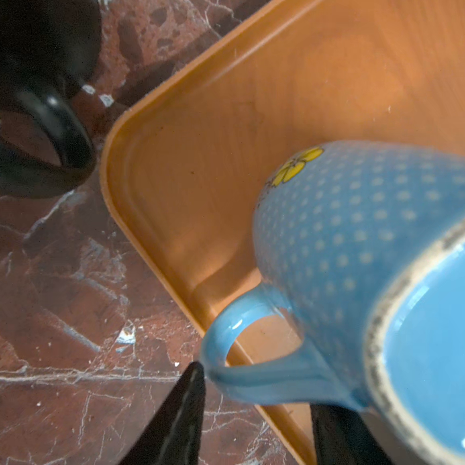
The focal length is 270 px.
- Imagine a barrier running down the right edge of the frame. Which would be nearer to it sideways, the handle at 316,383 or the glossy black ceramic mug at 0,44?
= the handle
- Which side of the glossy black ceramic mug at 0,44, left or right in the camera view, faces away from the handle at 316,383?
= left
